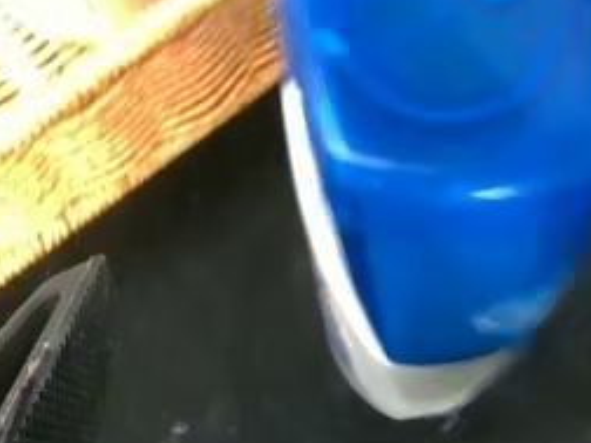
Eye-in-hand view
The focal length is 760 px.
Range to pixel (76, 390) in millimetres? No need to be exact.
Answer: around 103 millimeters
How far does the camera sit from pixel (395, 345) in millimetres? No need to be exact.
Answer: around 92 millimeters
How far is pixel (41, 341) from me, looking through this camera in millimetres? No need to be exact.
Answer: around 100 millimeters
